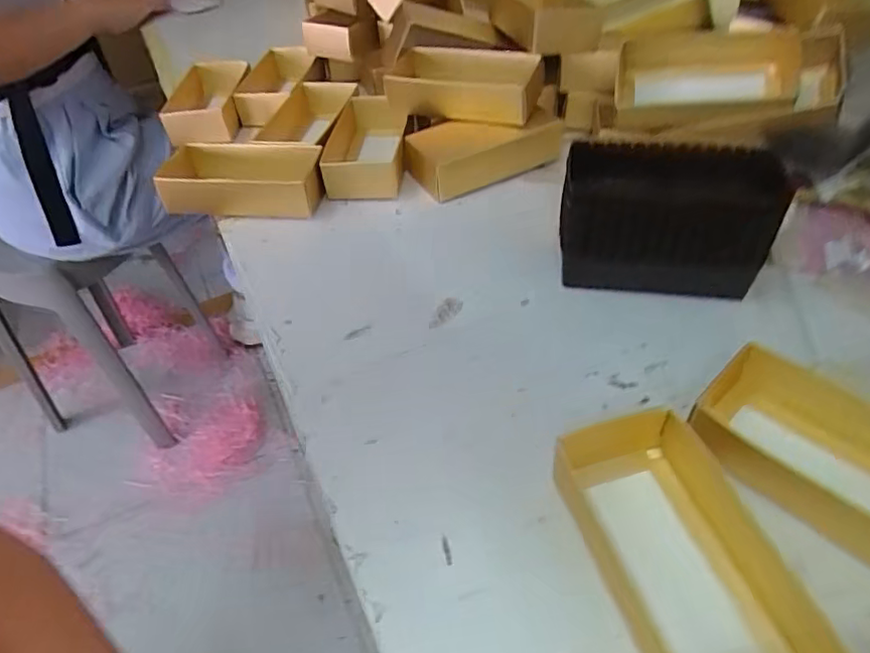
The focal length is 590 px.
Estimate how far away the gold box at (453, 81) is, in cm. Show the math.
Edges: (383, 75), (541, 92)
Physical size ~ 12.9 cm
Size in the image = sqrt((541 - 383)**2 + (92 - 75)**2) = 159 px
Distance = focal length * physical size / size in the image = 590 * 12.9 / 159 = 47.9 cm
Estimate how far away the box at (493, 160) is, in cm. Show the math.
Edges: (409, 173), (562, 121)
Physical size ~ 12.7 cm
Size in the image = sqrt((562 - 409)**2 + (173 - 121)**2) = 162 px
Distance = focal length * physical size / size in the image = 590 * 12.7 / 162 = 46.3 cm
